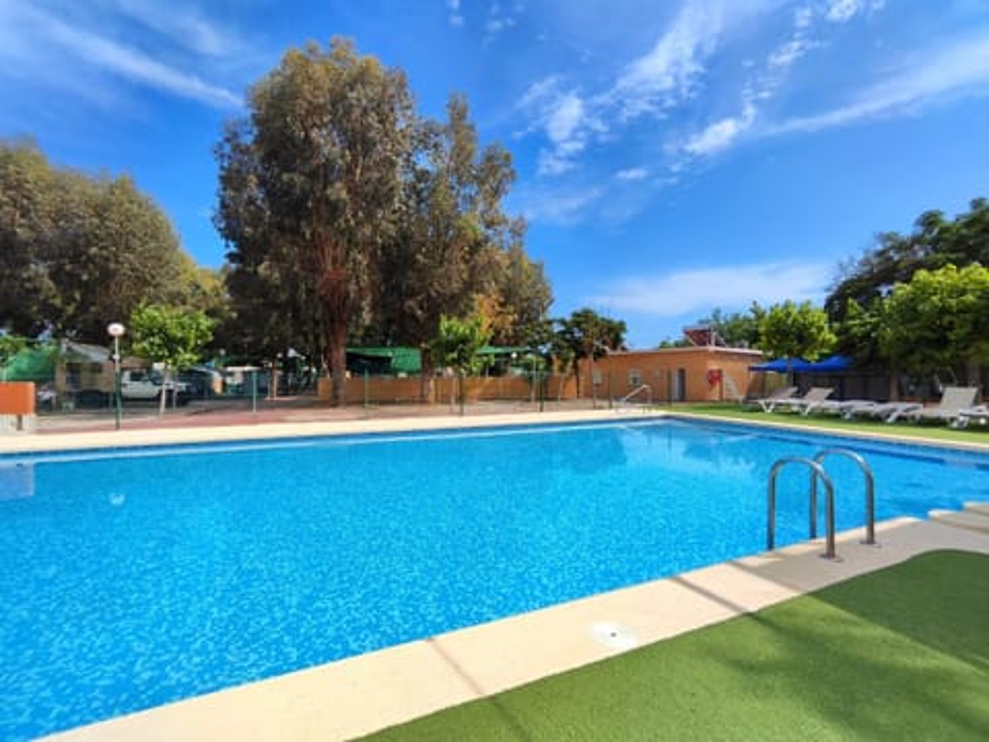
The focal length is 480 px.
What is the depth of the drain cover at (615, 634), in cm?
269.9
